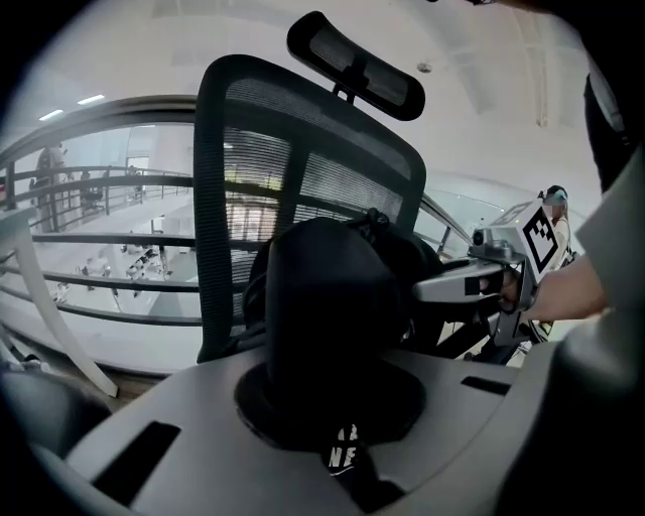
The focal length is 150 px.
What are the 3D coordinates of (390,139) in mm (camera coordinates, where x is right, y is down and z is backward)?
(170, -303, -309)

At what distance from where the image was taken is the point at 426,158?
2663mm

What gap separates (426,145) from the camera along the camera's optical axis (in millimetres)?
2585

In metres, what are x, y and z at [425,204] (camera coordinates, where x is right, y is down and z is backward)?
(0.601, -0.322, -0.767)

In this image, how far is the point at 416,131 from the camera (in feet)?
8.806

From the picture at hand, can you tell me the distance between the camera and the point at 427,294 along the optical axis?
14.9 centimetres

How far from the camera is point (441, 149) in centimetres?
232.3

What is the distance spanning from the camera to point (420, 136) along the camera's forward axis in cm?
264.0

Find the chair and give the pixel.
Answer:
[251,160]

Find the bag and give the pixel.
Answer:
[329, 323]

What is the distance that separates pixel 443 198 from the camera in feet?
12.778

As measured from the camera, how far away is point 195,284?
43.5 cm
